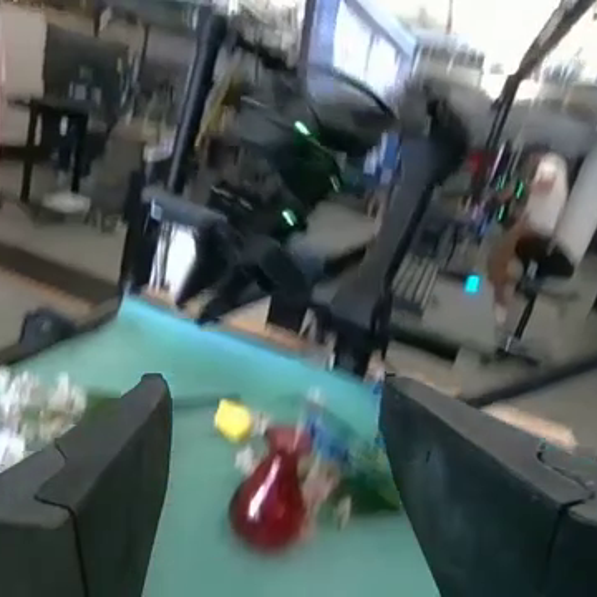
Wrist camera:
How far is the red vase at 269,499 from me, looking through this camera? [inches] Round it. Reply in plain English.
The red vase at 269,499 appears at a camera distance of 18in.

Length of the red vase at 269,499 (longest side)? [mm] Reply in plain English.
At full length, the red vase at 269,499 measures close to 92mm.

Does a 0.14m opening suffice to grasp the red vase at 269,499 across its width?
yes

